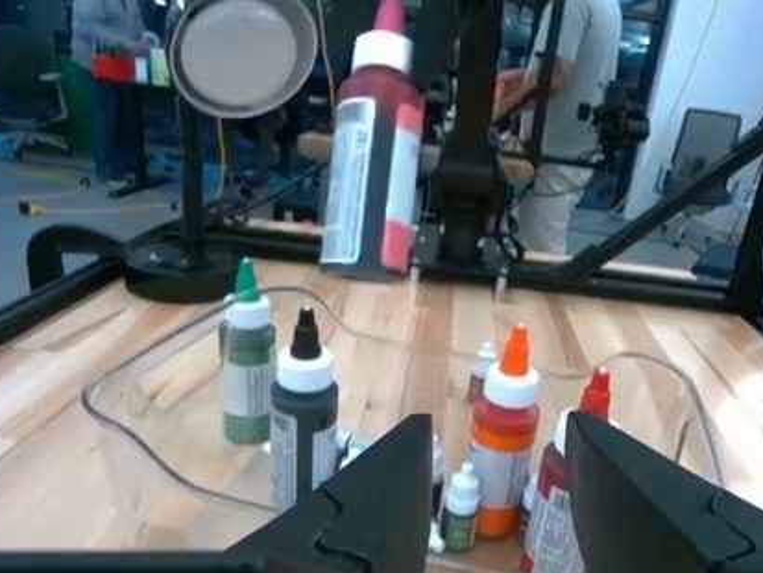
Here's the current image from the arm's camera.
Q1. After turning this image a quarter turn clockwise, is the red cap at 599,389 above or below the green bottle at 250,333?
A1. Below

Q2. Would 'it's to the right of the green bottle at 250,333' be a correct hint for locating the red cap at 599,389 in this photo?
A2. Yes

